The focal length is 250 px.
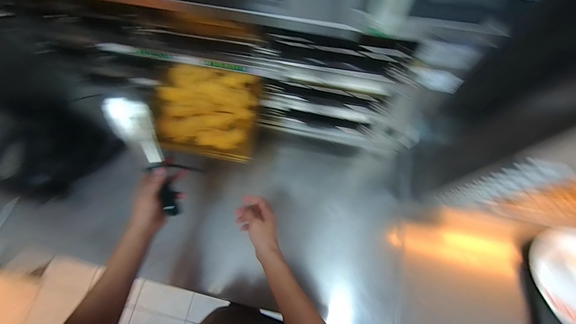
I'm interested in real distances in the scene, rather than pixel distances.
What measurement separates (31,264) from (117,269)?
4.806 feet

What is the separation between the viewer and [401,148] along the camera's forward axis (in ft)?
2.37

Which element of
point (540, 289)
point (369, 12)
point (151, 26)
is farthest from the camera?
point (540, 289)

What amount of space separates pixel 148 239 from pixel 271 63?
0.43m

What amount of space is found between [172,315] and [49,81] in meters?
1.16

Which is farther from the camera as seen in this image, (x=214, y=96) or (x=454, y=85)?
(x=214, y=96)

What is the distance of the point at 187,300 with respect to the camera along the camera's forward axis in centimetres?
129.2

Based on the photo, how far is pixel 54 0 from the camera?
1.681 ft

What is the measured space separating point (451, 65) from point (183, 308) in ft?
4.93

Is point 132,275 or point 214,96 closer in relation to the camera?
point 132,275

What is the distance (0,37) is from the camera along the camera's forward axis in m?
0.61

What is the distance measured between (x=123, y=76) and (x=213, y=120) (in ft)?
1.15

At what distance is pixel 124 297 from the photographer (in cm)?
43.2

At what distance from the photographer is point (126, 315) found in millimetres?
1253

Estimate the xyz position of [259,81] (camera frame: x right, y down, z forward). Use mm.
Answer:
(-70, -194, 597)

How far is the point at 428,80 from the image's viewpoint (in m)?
0.46

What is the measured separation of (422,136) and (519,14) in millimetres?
384

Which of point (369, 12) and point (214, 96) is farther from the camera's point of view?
point (214, 96)

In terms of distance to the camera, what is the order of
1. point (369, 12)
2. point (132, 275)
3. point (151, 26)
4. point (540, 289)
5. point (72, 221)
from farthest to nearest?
point (72, 221) > point (540, 289) > point (151, 26) > point (132, 275) > point (369, 12)

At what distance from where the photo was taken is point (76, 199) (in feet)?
2.27

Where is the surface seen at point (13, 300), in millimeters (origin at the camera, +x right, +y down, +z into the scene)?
(-1519, 767, 1361)

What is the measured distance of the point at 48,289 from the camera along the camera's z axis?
138.4 centimetres

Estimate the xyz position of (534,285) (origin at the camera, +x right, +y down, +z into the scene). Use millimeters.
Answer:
(597, 300, 597)
